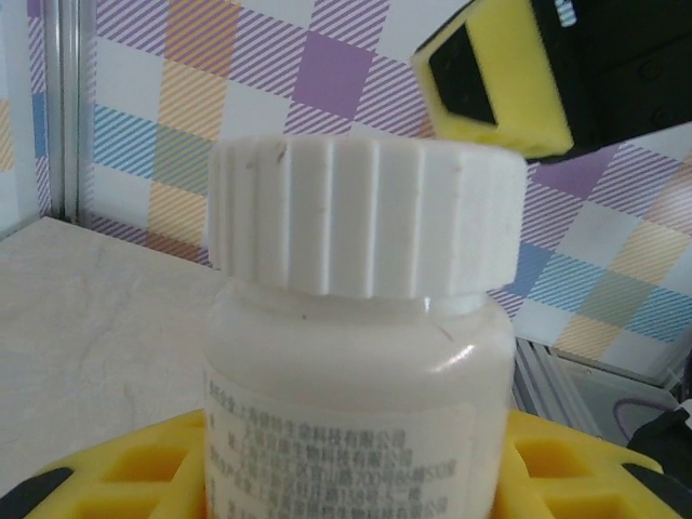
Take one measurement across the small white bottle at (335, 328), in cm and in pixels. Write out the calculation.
Actual size ~ 4.1 cm
Edges: (210, 326), (512, 332)
Size in the image = sqrt((512 - 210)**2 + (332 - 326)**2) = 302 px
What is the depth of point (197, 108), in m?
0.587
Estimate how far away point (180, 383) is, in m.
0.436
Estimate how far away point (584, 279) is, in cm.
65.9
